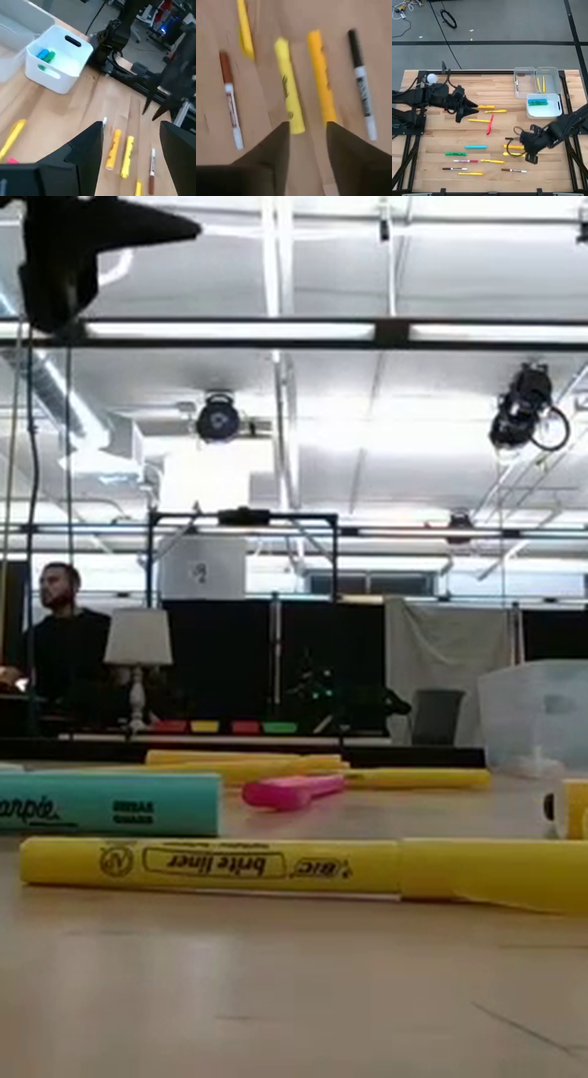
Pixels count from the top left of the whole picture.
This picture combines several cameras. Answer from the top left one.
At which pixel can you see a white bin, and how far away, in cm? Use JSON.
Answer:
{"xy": [71, 65], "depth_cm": 58.7}

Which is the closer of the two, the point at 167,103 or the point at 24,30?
the point at 167,103

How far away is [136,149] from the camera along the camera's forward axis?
0.49 m

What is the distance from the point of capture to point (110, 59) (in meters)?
0.66

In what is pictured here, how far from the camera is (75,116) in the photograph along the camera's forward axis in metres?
0.47

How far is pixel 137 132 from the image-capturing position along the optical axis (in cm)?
53.7

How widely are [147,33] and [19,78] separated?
3.90 m

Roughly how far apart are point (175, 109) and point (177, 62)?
15.83 inches

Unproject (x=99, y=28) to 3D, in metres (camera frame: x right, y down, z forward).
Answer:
(0.037, -1.125, 2.876)

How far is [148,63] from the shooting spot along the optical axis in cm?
297.8

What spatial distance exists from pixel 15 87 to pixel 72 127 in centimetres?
16.7

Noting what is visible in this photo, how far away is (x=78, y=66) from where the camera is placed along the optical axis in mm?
591

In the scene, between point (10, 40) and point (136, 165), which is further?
point (10, 40)

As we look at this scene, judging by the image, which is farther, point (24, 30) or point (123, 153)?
point (24, 30)

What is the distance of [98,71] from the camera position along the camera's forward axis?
64.8 centimetres

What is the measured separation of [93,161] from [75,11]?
311.7cm

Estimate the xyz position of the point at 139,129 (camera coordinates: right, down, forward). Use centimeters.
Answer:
(13.3, 10.0, 55.1)

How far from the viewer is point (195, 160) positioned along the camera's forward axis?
6.3 cm
